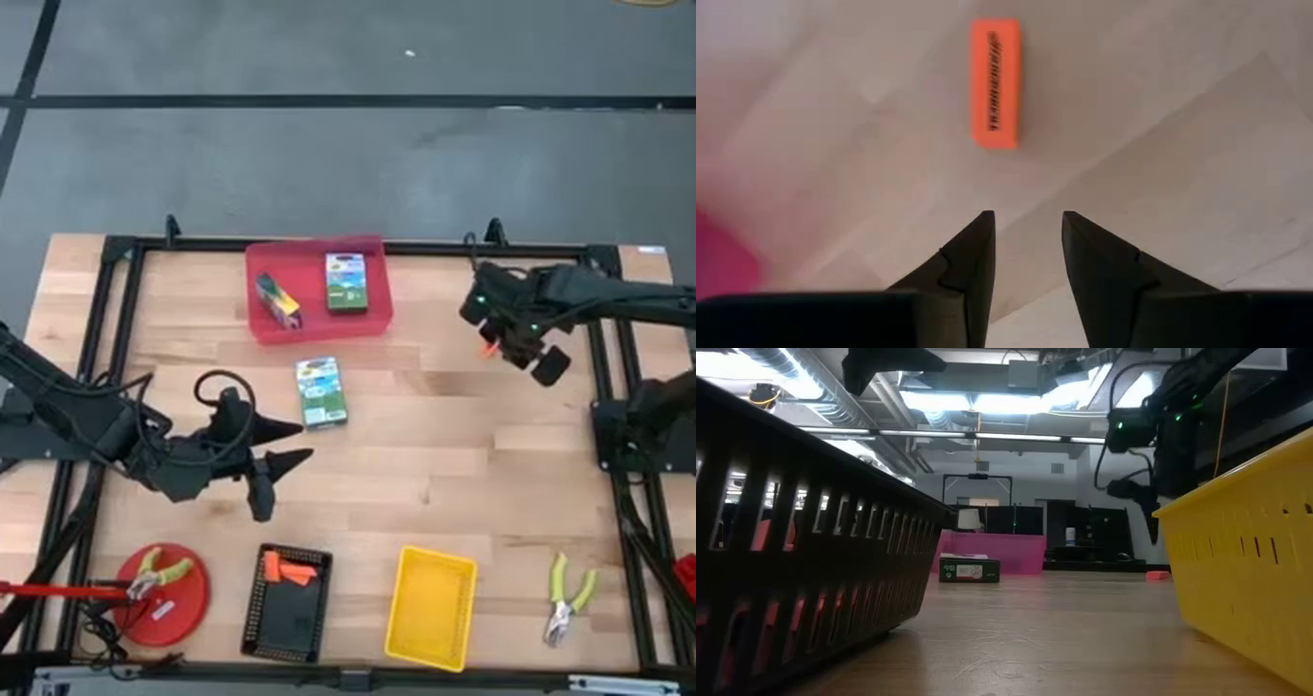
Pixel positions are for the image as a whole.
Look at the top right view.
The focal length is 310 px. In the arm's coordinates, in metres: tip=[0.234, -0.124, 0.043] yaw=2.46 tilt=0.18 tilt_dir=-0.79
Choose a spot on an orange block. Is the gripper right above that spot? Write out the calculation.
Orange block: at (996, 82)
Spot straight below the gripper: (1044, 172)
Error right in the image ≈ -0.023 m
Error up in the image ≈ 0.044 m
Image right, in the arm's axes = (cos(yaw), sin(yaw)) = (cos(2.46), sin(2.46)) = (-0.777, 0.630)
Image up, in the arm's axes = (-sin(yaw), cos(yaw)) = (-0.630, -0.777)
Move = error right × image right + error up × image up = -0.023 × (-0.777, 0.630) + 0.044 × (-0.630, -0.777) = (-0.010, -0.049) m
New position = tip + move = (0.234, -0.124) + (-0.010, -0.049) = (0.224, -0.173) m
Distance to move = √((-0.010)² + (-0.049)²) = 0.050 m
Lined up (within 0.02 m)? 0.050 ≥ 0.02, so no
